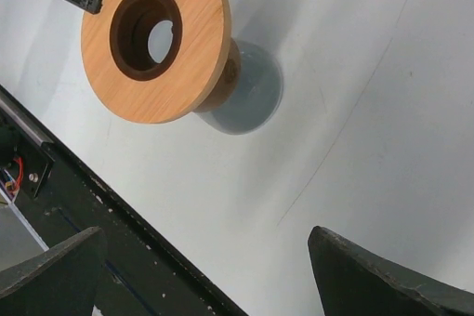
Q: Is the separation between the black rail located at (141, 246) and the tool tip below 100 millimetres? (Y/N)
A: N
